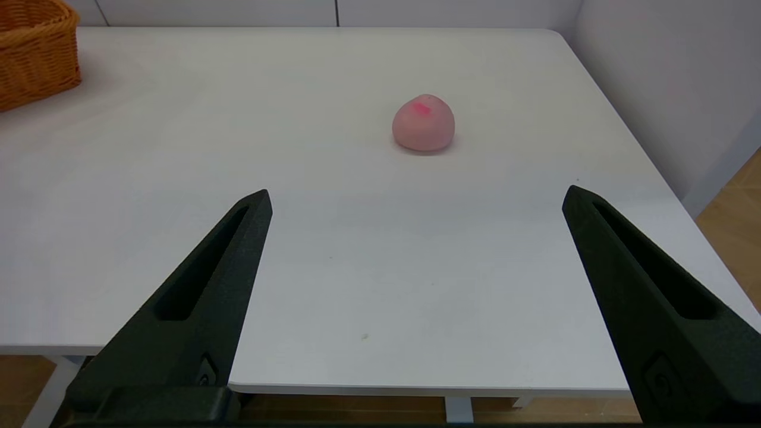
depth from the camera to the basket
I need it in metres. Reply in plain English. That's 0.436 m.
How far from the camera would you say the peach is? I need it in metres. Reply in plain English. Looks like 0.369 m.
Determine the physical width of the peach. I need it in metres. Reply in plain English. About 0.062 m, judging by the image.
